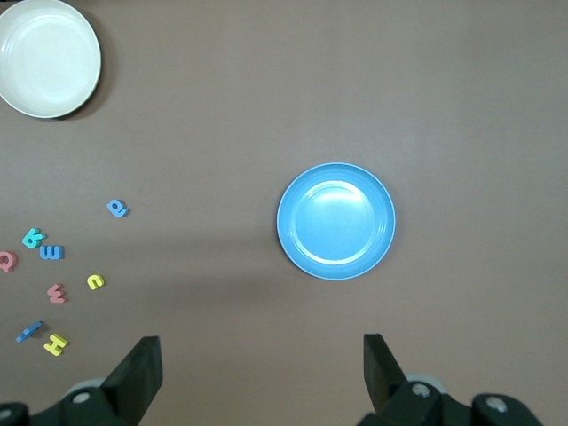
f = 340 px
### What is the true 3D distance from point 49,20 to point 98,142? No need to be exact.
roughly 22 centimetres

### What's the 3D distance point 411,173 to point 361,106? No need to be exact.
roughly 14 centimetres

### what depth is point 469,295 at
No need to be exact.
roughly 59 centimetres

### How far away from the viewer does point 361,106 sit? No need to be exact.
roughly 59 centimetres

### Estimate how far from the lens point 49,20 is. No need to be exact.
roughly 59 centimetres

